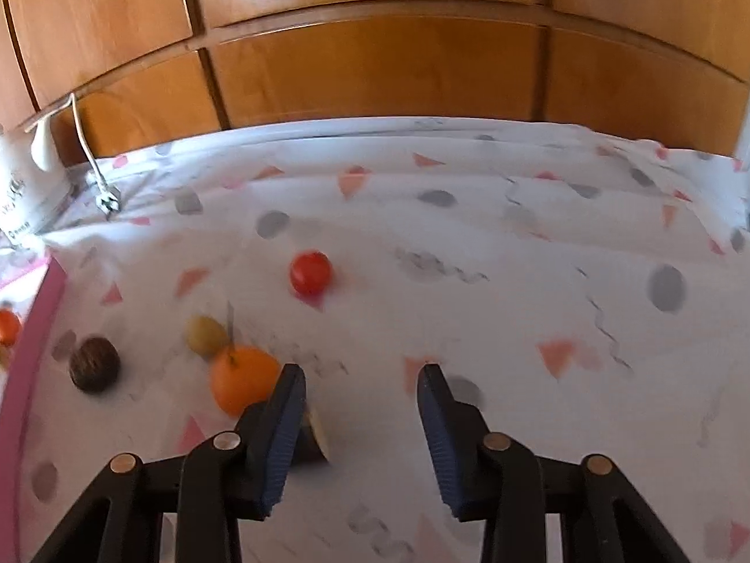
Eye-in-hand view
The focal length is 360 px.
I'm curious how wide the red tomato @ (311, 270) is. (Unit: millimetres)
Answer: approx. 29 millimetres
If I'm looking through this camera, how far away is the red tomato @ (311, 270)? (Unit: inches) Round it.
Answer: approx. 9 inches
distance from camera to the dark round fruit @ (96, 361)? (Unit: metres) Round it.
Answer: approx. 0.19 metres
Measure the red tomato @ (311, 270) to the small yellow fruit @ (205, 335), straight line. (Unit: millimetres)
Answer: approx. 81 millimetres
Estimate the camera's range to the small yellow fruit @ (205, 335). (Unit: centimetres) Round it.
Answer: approx. 20 centimetres
